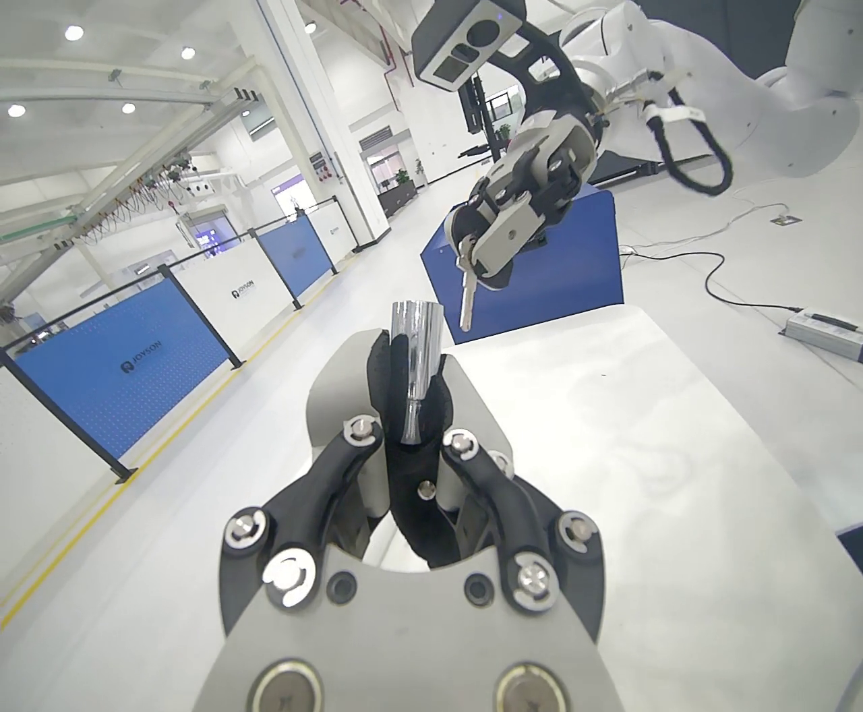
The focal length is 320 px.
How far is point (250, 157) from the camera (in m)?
6.403
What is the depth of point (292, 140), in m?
4.963
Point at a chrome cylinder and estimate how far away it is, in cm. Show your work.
Position in the image: (415, 357)
Edge pixels: (408, 444), (418, 300)
Span in pixels = √((418 − 408)² + (444 − 300)²) = 144 px
Physical span ≈ 4.9 cm
Depth = focal length × physical span / span in pixels = 320 × 4.9 / 144 = 10.9 cm
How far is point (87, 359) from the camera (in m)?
2.239
